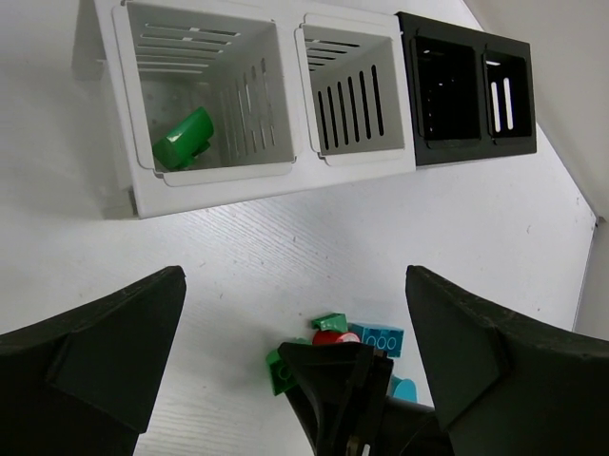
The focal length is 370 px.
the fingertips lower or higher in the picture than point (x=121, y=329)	higher
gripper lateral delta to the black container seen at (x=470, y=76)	14.3 cm to the right
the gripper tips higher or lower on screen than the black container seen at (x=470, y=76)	lower
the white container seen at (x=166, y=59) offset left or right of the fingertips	7.9 cm to the left
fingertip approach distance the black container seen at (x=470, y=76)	21.4 cm
